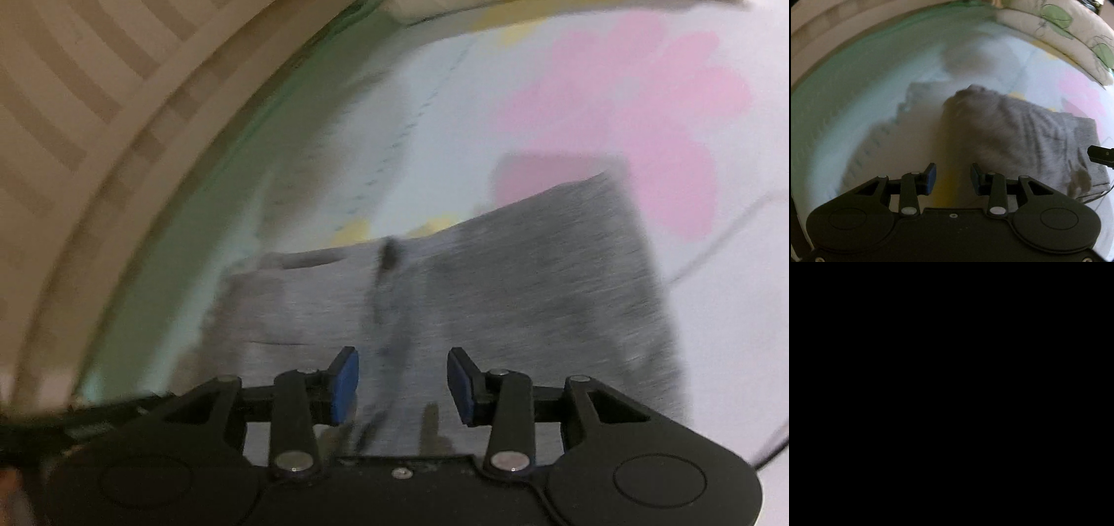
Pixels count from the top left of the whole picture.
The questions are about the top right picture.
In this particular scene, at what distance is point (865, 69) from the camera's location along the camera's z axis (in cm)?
34.1

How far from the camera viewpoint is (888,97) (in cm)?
29.3

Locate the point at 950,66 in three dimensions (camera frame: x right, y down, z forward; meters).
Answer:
(-0.014, -0.179, 0.362)

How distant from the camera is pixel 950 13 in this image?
630mm

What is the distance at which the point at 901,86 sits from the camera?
0.31 metres

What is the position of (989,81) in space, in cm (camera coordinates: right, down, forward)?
(8.0, -13.1, 34.3)

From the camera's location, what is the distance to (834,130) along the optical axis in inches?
9.57

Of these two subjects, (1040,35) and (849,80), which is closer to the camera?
(849,80)

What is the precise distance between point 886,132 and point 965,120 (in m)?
0.14

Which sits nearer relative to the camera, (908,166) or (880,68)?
(908,166)

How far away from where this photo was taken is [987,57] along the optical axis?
40.4cm

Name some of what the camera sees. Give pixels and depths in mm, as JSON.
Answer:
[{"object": "bed", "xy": [851, 112], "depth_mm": 269}]

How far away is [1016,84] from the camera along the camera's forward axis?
0.35 metres

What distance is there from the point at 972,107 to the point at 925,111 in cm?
9.1

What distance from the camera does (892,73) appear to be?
13.10 inches

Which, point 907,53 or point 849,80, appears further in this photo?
point 907,53

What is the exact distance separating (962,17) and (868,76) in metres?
0.59

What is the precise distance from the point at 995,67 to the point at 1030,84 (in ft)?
0.36
